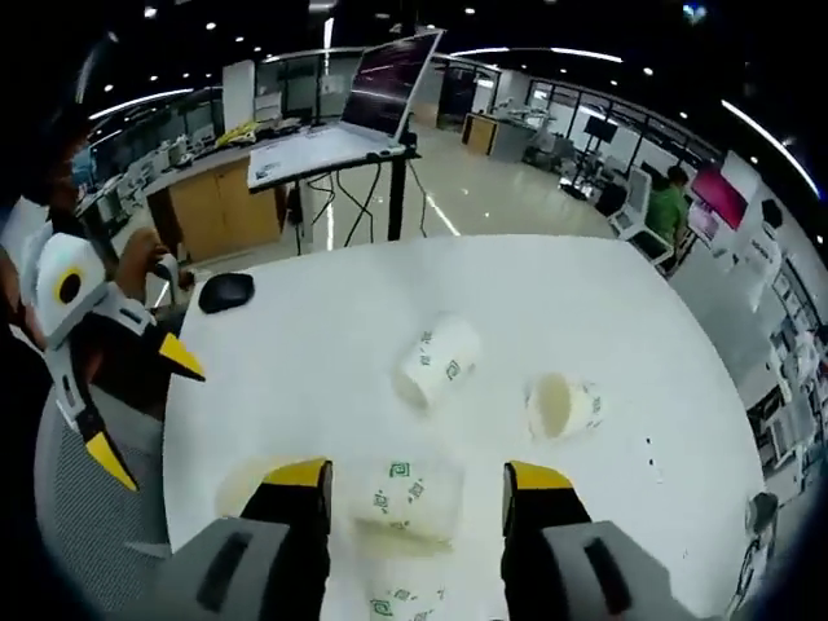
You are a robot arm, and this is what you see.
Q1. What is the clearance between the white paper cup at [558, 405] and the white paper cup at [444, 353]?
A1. around 74 mm

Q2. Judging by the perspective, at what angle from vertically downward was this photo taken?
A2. around 43°

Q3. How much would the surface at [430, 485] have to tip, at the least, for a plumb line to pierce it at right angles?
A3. around 11°

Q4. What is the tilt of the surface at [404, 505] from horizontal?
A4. around 25°

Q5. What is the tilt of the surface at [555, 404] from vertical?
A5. around 6°

